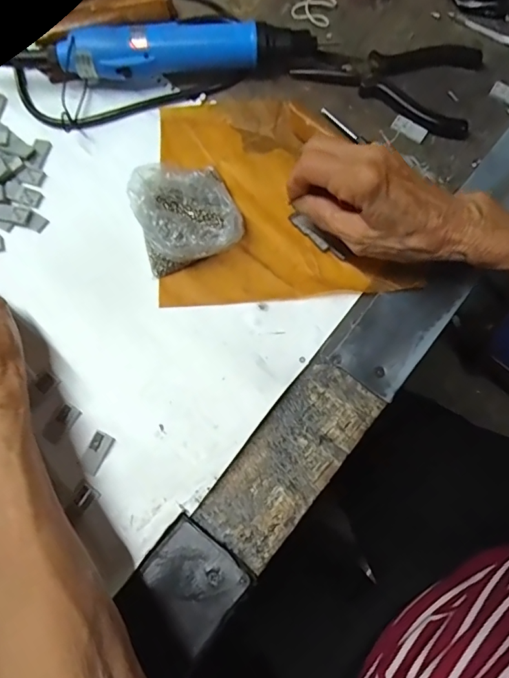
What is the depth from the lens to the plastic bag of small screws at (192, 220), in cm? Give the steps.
Edge pixels: (148, 164), (182, 269)
Physical size parallel to the image plane: about 8.1 cm
Size in pixels = sqrt((182 - 148)^2 + (269 - 164)^2) = 110 px
Focal length: about 460 px
Distance = focal length * physical size / size in pixels = 460 * 8.1 / 110 = 33.9 cm
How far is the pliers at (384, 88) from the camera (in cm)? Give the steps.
Edge pixels: (290, 75), (481, 54)
Physical size parallel to the image plane: about 16.7 cm
Size in pixels = sqrt((481 - 290)^2 + (75 - 54)^2) = 192 px
Distance = focal length * physical size / size in pixels = 460 * 16.7 / 192 = 40.0 cm
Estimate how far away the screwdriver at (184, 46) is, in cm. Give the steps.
Edge pixels: (56, 54), (316, 43)
Physical size parallel to the image plane: about 22.1 cm
Size in pixels = sqrt((316 - 56)^2 + (54 - 43)^2) = 260 px
Distance = focal length * physical size / size in pixels = 460 * 22.1 / 260 = 39.1 cm
